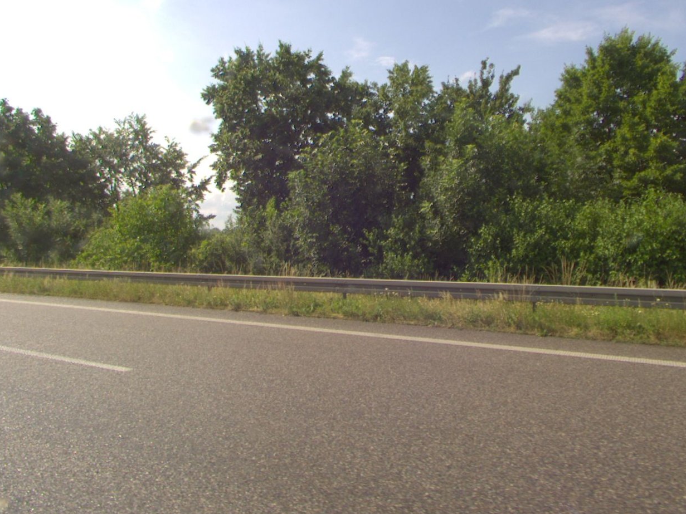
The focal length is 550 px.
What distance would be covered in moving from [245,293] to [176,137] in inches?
1117

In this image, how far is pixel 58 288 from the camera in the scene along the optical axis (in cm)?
1647

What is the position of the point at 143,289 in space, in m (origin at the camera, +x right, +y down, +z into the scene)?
(-5.34, 0.84, 14.60)

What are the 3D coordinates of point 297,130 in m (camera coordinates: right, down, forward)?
(-1.87, -5.04, 22.31)

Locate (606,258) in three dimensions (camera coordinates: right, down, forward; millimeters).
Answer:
(5660, 30, 11889)

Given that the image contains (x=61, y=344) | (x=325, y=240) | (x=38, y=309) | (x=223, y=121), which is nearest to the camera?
(x=61, y=344)

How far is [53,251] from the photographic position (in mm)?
22118

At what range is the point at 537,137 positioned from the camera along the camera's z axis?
1718 centimetres

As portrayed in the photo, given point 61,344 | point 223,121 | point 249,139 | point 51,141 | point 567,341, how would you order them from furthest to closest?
point 51,141
point 223,121
point 249,139
point 567,341
point 61,344

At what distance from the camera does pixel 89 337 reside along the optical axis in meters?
8.75

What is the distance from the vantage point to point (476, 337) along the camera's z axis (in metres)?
9.08

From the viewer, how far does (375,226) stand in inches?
622

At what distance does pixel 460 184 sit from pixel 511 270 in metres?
2.45

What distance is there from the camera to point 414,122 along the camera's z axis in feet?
64.4

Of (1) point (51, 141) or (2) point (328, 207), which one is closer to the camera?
(2) point (328, 207)

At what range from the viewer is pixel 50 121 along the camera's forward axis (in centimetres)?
3033

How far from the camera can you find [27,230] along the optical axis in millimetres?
23017

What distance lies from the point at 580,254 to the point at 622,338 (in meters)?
3.89

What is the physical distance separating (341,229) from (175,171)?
80.6 ft

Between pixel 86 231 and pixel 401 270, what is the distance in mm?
16928

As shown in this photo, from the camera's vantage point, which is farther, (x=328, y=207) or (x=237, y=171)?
(x=237, y=171)

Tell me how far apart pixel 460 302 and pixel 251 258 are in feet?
27.4

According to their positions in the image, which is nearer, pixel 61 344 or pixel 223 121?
pixel 61 344
